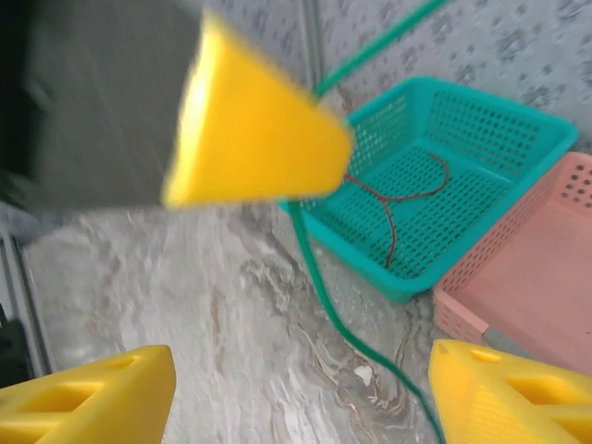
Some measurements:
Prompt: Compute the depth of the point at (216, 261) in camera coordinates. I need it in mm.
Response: 533 mm

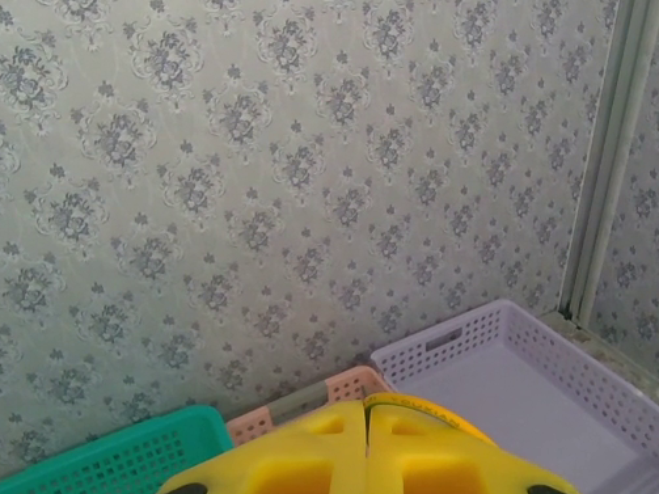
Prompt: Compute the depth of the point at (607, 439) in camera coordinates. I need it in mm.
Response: 648 mm

